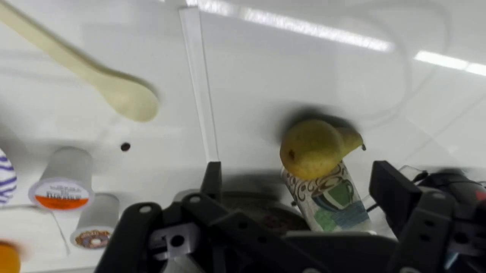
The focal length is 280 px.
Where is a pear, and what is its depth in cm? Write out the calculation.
Location: (317, 143)
Edges: (301, 121), (334, 168)
Span in pixels = sqrt((334 - 301)^2 + (168 - 121)^2) = 57 px
Actual span: about 6.0 cm
Distance from the camera = focal length * actual span / span in pixels = 280 * 6.0 / 57 = 29.5 cm
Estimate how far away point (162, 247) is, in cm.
11.2
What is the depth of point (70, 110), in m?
0.243
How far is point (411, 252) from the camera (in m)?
0.076
